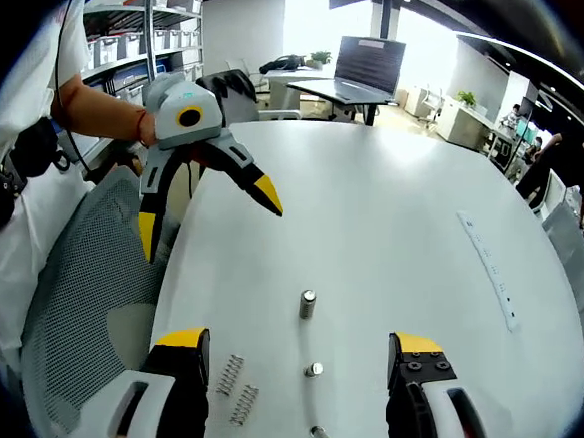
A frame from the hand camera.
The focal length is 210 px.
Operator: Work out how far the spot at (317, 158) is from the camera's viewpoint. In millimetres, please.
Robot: It's roughly 490 mm from the lens.
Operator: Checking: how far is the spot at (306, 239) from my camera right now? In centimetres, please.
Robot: It's 32 cm away.
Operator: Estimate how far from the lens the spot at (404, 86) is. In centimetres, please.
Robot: 333 cm, roughly.
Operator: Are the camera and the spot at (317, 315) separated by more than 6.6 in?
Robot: yes
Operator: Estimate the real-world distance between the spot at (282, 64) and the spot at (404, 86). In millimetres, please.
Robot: approx 2866 mm
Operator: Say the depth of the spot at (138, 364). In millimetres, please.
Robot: It's about 185 mm away.
